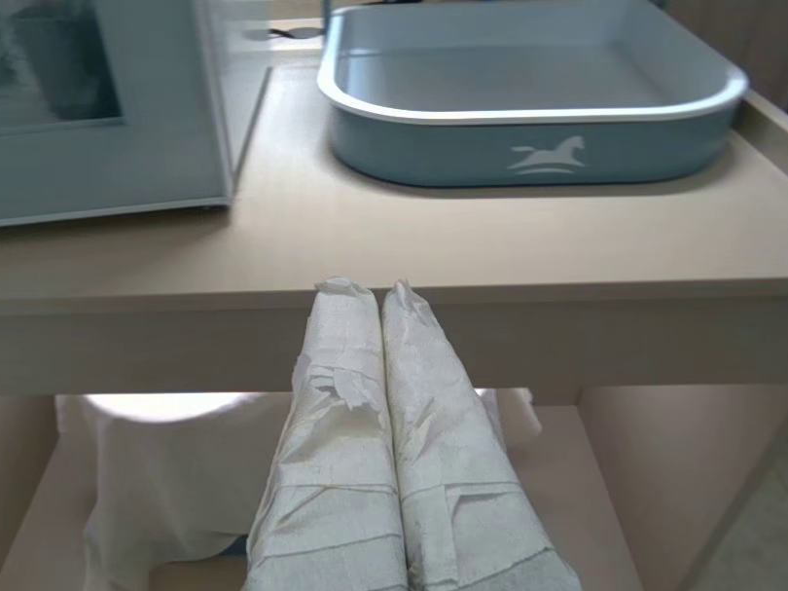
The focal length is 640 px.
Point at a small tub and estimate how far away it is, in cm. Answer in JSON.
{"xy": [534, 91], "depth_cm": 65.4}
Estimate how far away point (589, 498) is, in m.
0.854
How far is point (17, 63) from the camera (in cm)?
41.6
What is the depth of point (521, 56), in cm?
71.7
